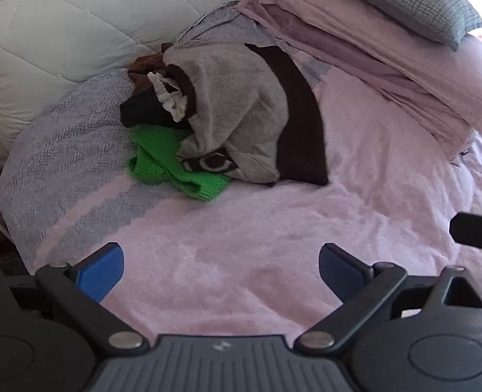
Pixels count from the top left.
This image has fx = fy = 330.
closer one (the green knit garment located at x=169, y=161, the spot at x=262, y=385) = The spot at x=262, y=385
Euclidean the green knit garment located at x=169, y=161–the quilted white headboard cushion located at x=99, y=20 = 15.0 in
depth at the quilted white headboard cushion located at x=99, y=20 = 23.3 in
